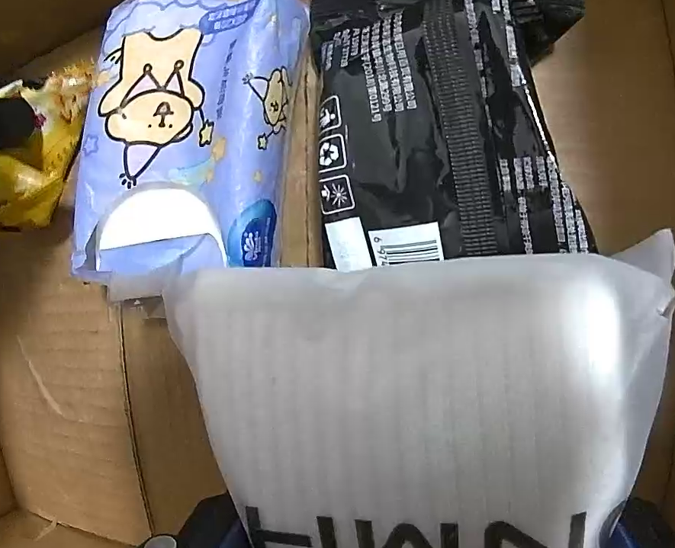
### Does the photo show a white foam pouch?
yes

### Can you see the blue tissue pack?
yes

### Work out how far the black packet at (x=445, y=116) is from the camera's viewpoint. Give it in centimeters. No need to be exact. Spell it out. Answer "can't see it" if you can't see it.
twelve centimetres

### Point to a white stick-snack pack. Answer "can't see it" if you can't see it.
can't see it

